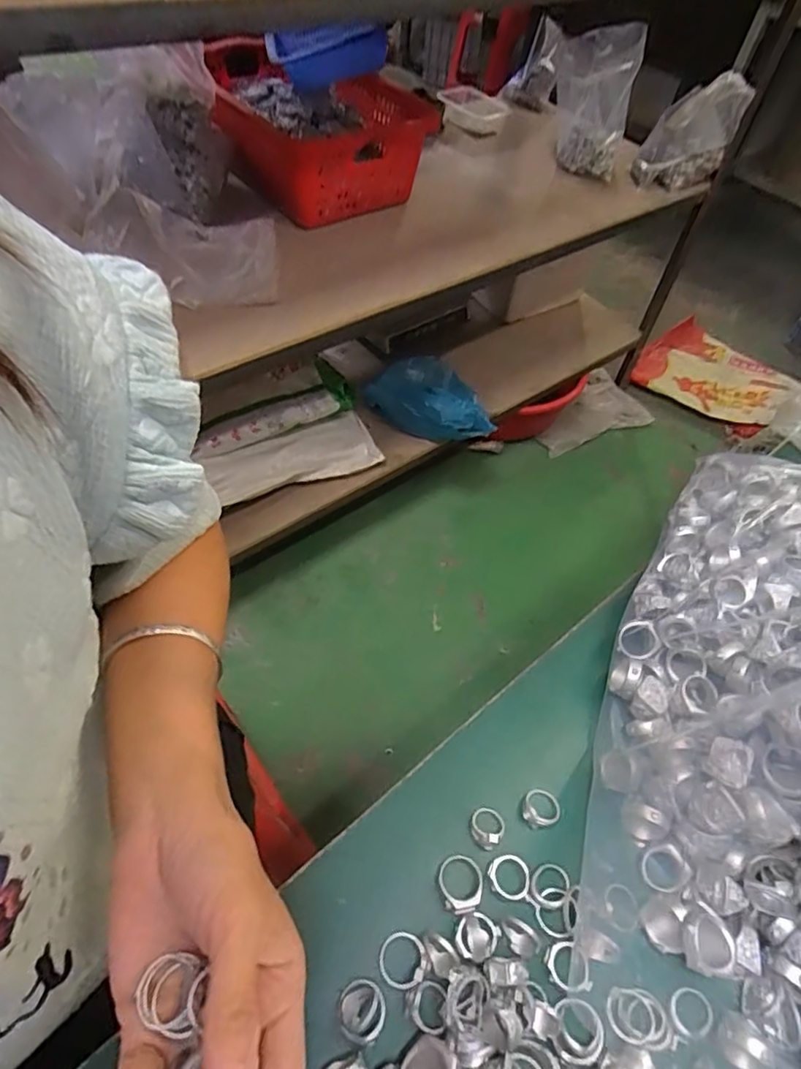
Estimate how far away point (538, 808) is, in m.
0.340
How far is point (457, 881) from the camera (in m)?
0.310
